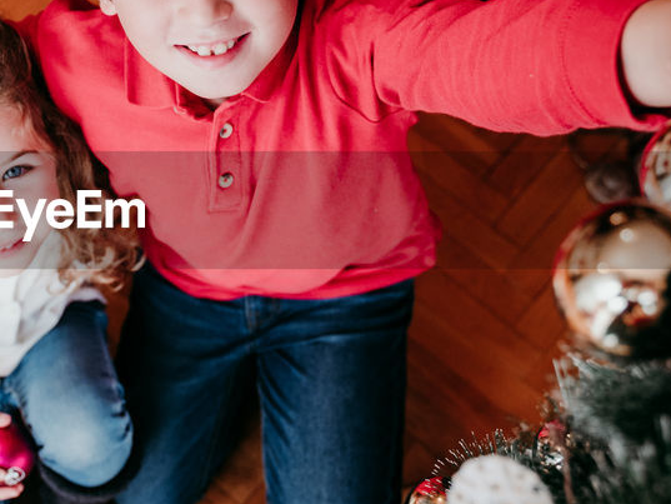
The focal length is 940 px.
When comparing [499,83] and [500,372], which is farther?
[500,372]

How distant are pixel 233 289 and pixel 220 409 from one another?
0.54 ft

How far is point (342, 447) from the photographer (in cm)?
108

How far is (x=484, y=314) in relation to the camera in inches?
52.2

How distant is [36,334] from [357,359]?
1.18ft

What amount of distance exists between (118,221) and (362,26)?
13.8 inches

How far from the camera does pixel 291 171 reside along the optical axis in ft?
2.83

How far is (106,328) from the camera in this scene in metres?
1.12

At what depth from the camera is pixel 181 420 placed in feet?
3.56

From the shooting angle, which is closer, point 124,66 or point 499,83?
point 499,83

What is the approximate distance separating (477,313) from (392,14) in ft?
2.14

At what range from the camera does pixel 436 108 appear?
0.71 m

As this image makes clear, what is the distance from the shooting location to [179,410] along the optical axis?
1082mm

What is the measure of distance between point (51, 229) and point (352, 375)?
1.23 feet

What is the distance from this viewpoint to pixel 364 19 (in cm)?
77

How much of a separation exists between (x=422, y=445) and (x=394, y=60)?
25.6 inches

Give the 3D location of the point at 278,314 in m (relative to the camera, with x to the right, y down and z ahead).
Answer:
(-0.07, 0.07, 1.06)

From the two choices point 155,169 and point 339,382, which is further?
point 339,382

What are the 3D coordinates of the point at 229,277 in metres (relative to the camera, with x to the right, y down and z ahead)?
(-0.11, 0.03, 1.00)

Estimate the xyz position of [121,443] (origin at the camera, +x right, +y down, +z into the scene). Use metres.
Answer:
(-0.24, 0.21, 1.02)

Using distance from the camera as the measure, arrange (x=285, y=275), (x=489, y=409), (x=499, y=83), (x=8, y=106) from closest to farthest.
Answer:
(x=499, y=83) → (x=8, y=106) → (x=285, y=275) → (x=489, y=409)

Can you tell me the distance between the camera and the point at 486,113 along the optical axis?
647 mm

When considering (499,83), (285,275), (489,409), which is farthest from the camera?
(489,409)
